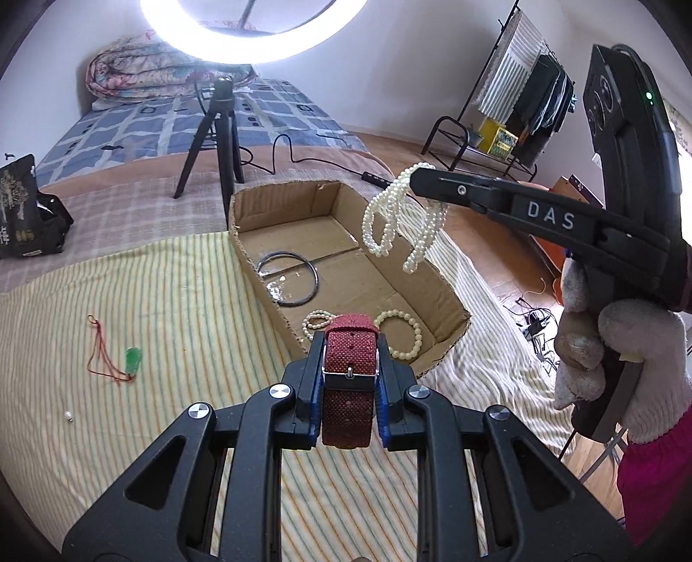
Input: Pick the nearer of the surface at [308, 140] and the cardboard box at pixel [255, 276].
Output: cardboard box at pixel [255, 276]
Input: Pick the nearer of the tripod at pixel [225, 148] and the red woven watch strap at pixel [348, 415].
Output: red woven watch strap
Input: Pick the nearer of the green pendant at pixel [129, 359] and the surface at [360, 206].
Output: green pendant at pixel [129, 359]
